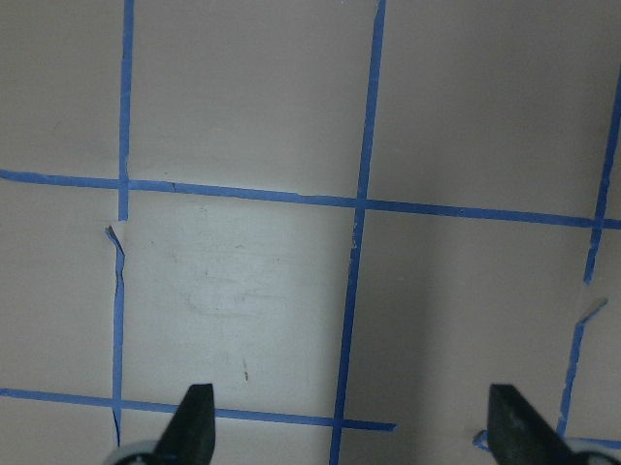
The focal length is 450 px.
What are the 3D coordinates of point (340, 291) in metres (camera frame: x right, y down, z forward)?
(0.026, 0.062, 0.467)

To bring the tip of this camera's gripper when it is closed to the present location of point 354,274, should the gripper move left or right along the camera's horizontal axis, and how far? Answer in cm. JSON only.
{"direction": "right", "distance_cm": 2.9}

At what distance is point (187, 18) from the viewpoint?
16.98 inches

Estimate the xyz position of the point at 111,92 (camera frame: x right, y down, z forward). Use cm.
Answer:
(-20.1, -13.7, 44.2)

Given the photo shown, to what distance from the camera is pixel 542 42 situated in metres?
0.431

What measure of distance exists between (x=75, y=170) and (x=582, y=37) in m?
0.516

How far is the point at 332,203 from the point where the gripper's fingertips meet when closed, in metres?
0.307

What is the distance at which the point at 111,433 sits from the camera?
0.492m

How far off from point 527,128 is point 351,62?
0.185m

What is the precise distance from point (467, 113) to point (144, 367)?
0.426 meters

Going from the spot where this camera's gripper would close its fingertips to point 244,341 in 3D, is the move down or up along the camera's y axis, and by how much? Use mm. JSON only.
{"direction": "down", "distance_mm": 58}

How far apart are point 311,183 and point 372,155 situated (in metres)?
0.066

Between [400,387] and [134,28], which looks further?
[400,387]

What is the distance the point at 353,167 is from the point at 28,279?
0.358 metres

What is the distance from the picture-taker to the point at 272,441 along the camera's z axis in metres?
0.491

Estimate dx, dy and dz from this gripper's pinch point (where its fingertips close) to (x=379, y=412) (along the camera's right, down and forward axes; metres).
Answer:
(0.058, 0.137, 0.325)

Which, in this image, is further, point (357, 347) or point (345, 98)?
point (357, 347)

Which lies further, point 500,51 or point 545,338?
point 545,338

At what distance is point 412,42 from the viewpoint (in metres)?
0.432

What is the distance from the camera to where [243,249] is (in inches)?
18.19

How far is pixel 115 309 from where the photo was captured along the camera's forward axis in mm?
473

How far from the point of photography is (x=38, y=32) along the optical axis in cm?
43.4

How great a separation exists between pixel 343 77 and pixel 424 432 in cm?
38.4

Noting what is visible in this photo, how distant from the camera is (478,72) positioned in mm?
435

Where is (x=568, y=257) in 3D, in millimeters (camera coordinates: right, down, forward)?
(260, 26, 460)
